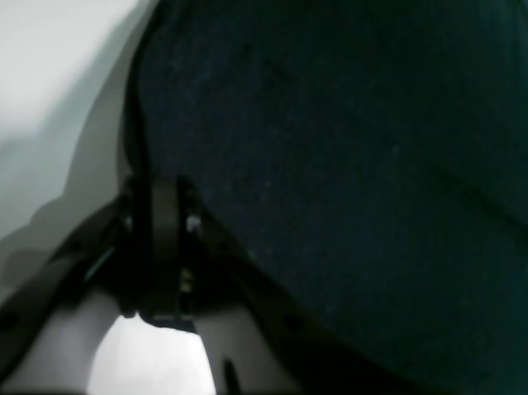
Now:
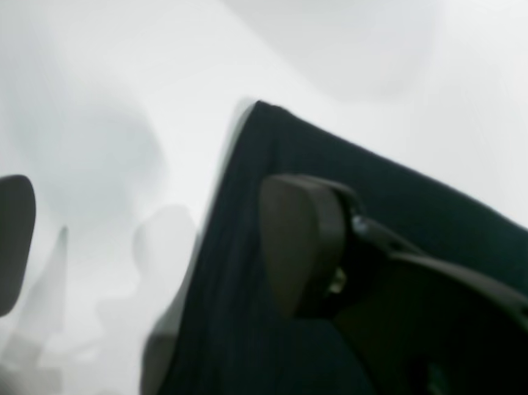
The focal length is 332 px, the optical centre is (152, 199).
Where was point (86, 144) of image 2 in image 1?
out of view
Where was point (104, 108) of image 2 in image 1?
out of view
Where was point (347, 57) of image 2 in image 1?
out of view
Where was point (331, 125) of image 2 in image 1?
out of view
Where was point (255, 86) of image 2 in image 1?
out of view
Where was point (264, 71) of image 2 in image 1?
out of view
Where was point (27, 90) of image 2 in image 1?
out of view
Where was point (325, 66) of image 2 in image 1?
out of view
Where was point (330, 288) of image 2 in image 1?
on the gripper
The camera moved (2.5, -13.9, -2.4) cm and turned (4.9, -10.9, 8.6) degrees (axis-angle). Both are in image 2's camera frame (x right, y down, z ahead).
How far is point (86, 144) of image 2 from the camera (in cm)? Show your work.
Same point in image 1: out of view, so can't triangulate
Estimated depth ≈ 17.5 cm
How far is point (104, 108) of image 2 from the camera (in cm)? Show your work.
Same point in image 1: out of view, so can't triangulate
Estimated depth ≈ 17.9 cm
